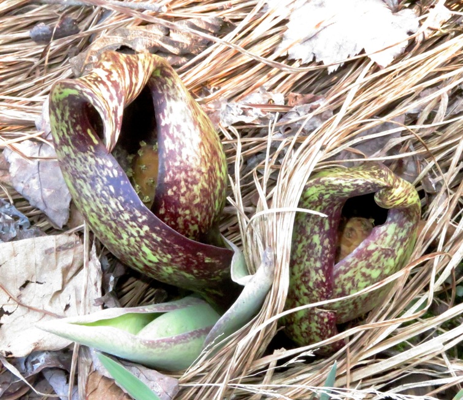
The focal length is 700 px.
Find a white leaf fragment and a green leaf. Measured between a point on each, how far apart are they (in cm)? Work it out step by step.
White leaf fragment: at (40, 179), depth ≈ 34.8 cm
Green leaf: at (145, 348), depth ≈ 28.2 cm
Gap in the image plane ≈ 9.2 cm
Depth gap = 34.8 − 28.2 = 6.6 cm
Straight-line distance = √(gap in the image plane² + depth gap²) = √(9.2² + 6.6²) = 11.3 cm
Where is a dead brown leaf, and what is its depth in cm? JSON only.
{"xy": [103, 388], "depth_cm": 30.2}
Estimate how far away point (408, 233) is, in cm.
29.7
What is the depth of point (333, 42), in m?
0.346
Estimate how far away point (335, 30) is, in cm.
34.6
